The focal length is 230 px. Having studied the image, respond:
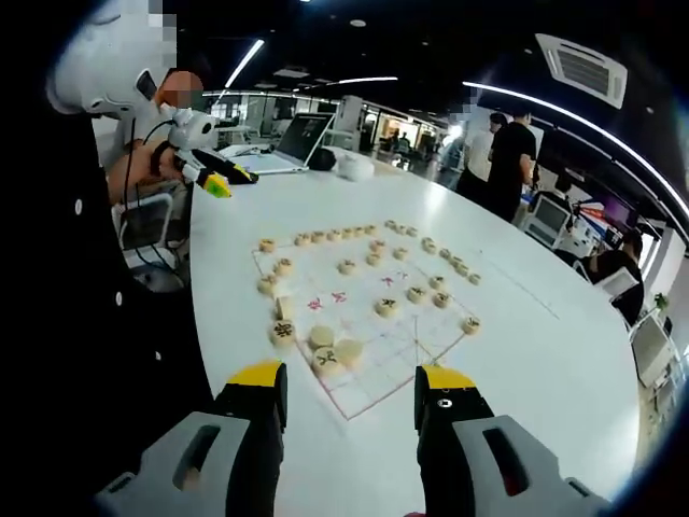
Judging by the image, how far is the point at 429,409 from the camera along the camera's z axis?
6.6 cm

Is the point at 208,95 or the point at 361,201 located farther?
the point at 208,95

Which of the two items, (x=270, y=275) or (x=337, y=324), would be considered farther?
(x=270, y=275)

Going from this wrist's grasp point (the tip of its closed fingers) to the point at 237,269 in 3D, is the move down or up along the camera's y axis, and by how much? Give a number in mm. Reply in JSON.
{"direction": "up", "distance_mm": 41}

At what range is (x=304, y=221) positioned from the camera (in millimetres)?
458

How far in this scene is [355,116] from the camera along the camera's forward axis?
16.738 ft

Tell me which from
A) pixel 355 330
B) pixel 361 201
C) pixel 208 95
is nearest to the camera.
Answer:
pixel 355 330

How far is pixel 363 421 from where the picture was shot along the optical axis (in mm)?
163

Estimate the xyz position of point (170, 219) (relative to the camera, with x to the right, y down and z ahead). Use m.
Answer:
(-0.760, -0.173, 0.728)

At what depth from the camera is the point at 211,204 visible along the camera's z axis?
18.21 inches

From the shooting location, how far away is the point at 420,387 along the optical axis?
89 mm

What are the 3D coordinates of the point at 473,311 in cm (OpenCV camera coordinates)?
(19.2, 8.1, 31.4)

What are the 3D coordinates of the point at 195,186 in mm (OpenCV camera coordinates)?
(-473, -223, 550)

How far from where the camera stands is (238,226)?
39.4cm

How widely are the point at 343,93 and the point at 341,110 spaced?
2.004 ft

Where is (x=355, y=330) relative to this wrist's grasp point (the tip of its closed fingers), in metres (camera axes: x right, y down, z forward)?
(-0.005, 0.025, 0.125)

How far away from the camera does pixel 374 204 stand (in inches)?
24.99

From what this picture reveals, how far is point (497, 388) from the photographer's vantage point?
0.199 metres

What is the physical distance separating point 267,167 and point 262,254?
0.561 m

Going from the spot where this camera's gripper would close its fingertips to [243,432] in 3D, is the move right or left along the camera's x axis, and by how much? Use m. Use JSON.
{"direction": "left", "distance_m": 0.045}

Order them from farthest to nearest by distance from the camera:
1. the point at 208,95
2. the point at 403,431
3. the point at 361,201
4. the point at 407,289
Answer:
the point at 208,95, the point at 361,201, the point at 407,289, the point at 403,431

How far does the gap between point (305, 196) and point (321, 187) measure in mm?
107

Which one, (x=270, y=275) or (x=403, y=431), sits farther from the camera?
(x=270, y=275)

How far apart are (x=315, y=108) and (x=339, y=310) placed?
6.458 m

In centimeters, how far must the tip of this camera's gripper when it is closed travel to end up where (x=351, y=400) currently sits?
9.0

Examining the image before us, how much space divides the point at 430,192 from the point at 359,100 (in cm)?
548.8

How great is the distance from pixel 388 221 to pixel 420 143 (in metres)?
5.779
